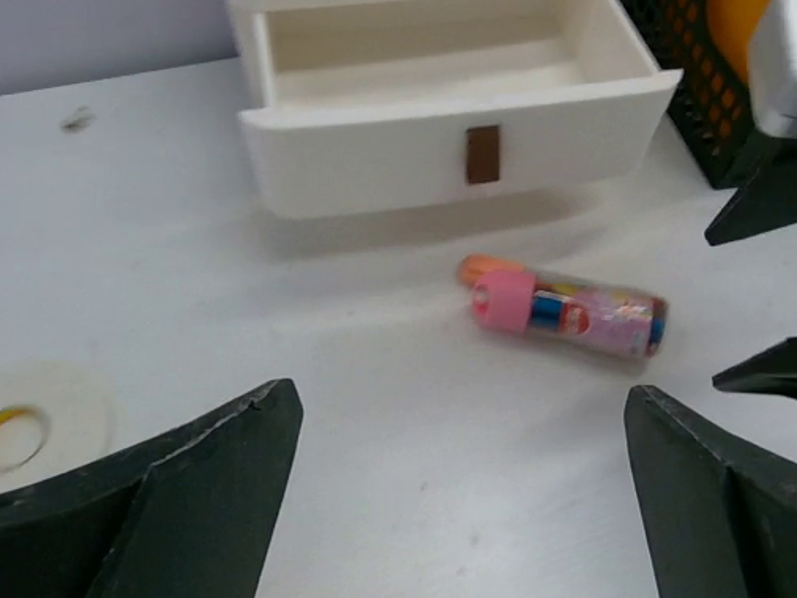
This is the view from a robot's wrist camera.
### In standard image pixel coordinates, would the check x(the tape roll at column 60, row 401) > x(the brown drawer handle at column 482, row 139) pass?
no

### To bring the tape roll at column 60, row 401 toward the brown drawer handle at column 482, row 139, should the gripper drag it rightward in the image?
yes

